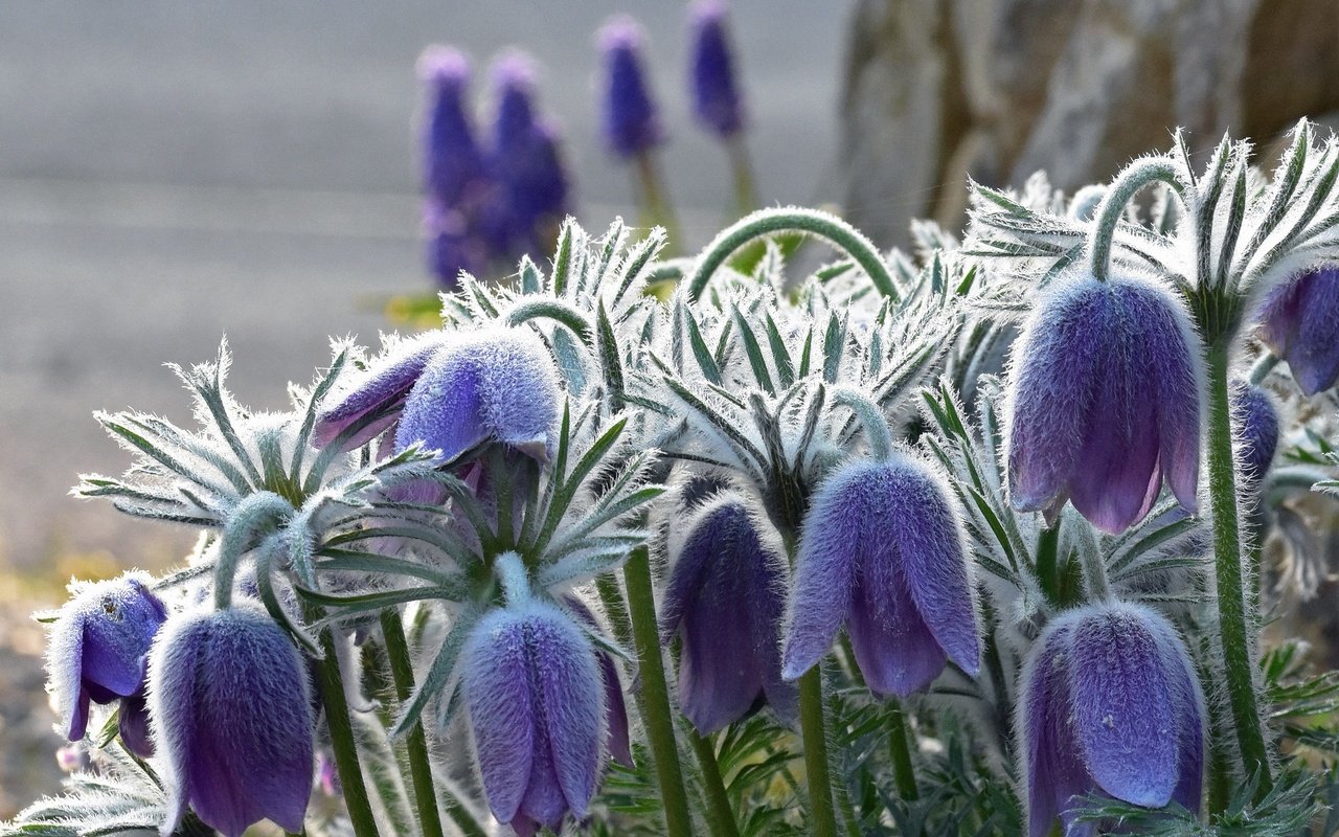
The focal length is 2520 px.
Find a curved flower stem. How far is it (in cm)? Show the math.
Location: (1232, 578)
Edge pixels: (1212, 344), (1256, 798)
Size in pixels = √((1256 - 1212)² + (798 - 344)²) = 456 px
True size ≈ 6.6 cm
Distance from the camera = focal length · true size / size in pixels = 2520 · 6.6 / 456 = 36.5 cm
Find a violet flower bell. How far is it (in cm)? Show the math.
Location: (1104, 401)
Edge pixels: (1093, 524), (1117, 277)
Size in pixels = √((1117 - 1093)² + (524 - 277)²) = 248 px
True size ≈ 3.4 cm
Distance from the camera = focal length · true size / size in pixels = 2520 · 3.4 / 248 = 34.5 cm
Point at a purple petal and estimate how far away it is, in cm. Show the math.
Location: (1056, 390)
Edge pixels: (1026, 511), (1080, 277)
Size in pixels = √((1080 - 1026)² + (511 - 277)²) = 240 px
True size ≈ 3.3 cm
Distance from the camera = focal length · true size / size in pixels = 2520 · 3.3 / 240 = 34.6 cm
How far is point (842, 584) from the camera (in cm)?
34.0
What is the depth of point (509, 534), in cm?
34.9
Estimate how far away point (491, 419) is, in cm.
34.0
